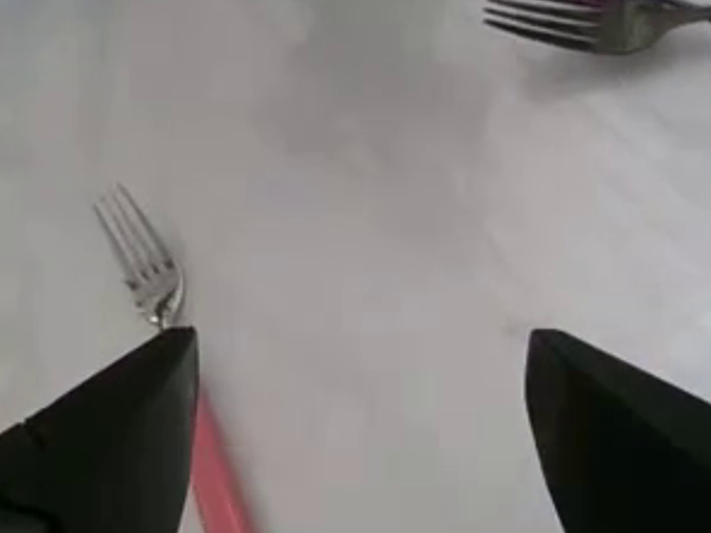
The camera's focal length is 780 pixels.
Tell me the distance from the viewpoint to pixel <565, 392>. Give it in cm.
9.6 centimetres.
Let me know whether pixel <541, 164> is farther from the camera than 20 centimetres. Write 1 for yes and 0 for no.
1
When you look at this picture and think about how far things are from the camera, which would you say is nearer, pixel <39, 217> or pixel <659, 169>?
Pixel <659, 169>.
Checking: how far is pixel <541, 164> from pixel <503, 368> in cm?
8.4 centimetres.
Pixel <548, 356> closer than 21 centimetres to the lens? Write 1 for yes and 0 for no.
1
